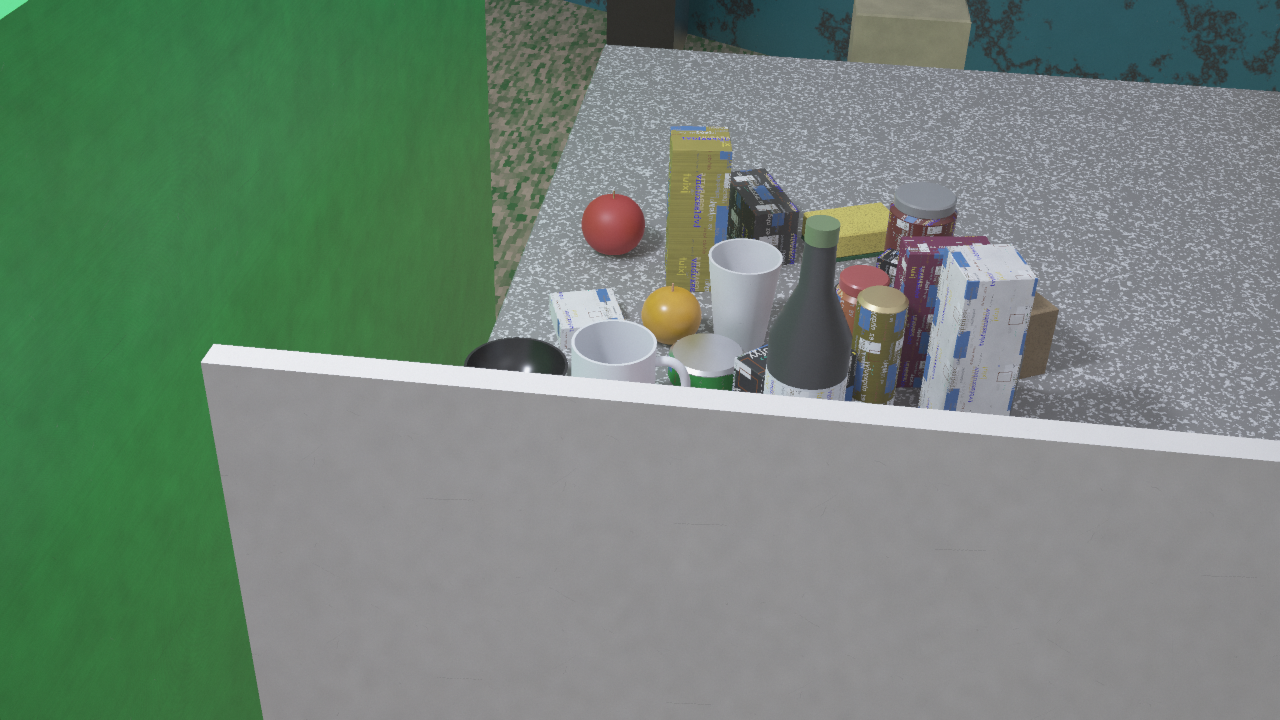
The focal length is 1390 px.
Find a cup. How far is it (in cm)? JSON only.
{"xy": [743, 291], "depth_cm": 153.7}
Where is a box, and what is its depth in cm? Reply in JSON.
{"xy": [762, 212], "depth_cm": 171.7}
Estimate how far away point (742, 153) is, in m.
2.037
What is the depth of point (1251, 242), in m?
1.849
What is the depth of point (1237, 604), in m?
0.813
